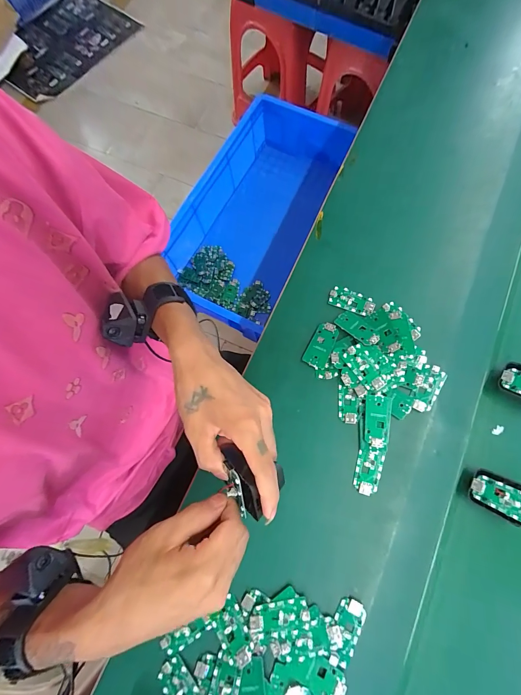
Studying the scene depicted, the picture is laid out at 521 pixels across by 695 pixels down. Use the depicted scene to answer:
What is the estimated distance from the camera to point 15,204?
0.230m

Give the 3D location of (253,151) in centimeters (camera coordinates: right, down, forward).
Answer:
(-1.6, -60.6, 98.1)

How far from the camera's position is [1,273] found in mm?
217

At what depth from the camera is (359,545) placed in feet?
1.143

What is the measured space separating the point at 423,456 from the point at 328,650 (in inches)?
9.28

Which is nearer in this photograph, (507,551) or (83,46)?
(507,551)

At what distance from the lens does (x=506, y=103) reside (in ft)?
1.713

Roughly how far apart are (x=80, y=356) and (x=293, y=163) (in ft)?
3.344

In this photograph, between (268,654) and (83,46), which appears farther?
(83,46)

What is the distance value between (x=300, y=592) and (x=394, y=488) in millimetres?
161

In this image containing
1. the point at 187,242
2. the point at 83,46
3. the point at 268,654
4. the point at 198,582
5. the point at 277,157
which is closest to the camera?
the point at 198,582

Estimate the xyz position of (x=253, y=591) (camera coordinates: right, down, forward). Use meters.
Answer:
(-0.007, 0.282, 0.342)

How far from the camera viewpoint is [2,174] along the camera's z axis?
0.688 feet

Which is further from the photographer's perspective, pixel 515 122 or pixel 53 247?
pixel 515 122

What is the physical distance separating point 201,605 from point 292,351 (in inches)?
11.24

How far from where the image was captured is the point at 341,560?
0.346 metres

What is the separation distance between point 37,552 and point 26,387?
14.1cm

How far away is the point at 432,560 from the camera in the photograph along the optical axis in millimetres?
334

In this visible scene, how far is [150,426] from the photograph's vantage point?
46.1 centimetres

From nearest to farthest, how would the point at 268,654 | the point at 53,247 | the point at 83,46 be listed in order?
the point at 53,247 → the point at 268,654 → the point at 83,46

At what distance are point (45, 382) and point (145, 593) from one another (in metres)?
0.181

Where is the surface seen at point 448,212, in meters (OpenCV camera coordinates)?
(0.297, -0.211, 0.471)

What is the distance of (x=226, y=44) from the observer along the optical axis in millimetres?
1625
